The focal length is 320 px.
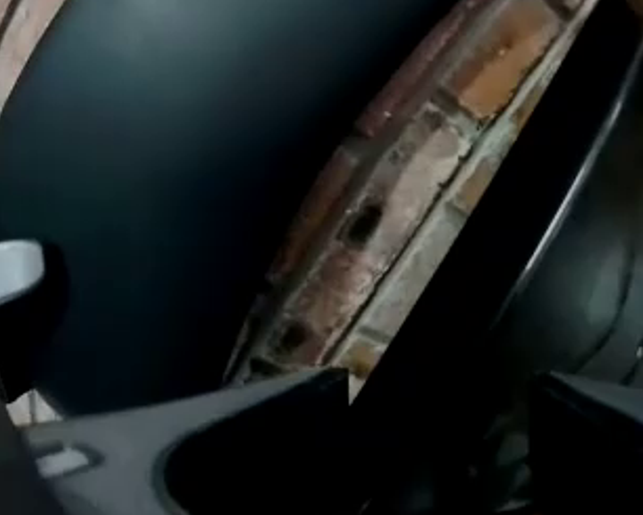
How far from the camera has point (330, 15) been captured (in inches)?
5.22

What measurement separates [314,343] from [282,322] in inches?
1.20

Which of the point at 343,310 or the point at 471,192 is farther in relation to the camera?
the point at 343,310

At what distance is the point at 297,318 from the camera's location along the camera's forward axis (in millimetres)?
250

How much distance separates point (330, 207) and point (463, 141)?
103 millimetres

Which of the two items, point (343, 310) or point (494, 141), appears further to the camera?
point (343, 310)

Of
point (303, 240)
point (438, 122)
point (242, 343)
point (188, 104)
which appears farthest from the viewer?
point (242, 343)

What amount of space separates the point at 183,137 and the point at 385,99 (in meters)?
0.120

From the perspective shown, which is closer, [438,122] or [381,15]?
[381,15]

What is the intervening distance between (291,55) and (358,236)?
0.125 meters

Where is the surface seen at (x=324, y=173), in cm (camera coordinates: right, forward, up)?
(0.1, 20.8, 5.4)

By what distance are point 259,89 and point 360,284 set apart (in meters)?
0.149

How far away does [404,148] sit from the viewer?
0.653 feet

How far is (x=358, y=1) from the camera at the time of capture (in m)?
0.129

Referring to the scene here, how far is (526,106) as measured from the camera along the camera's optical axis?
0.181 metres

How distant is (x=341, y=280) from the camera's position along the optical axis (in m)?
0.238

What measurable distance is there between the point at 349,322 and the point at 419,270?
6.8 centimetres

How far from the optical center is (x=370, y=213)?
0.713ft

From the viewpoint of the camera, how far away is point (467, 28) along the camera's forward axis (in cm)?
16.3

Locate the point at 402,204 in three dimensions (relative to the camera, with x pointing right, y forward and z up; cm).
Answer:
(5.5, 21.4, 3.6)

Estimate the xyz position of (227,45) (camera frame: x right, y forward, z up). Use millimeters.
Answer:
(-47, 129, 91)

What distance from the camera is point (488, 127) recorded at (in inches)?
7.46

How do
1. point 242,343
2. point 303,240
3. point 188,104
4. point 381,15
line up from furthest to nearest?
1. point 242,343
2. point 303,240
3. point 188,104
4. point 381,15
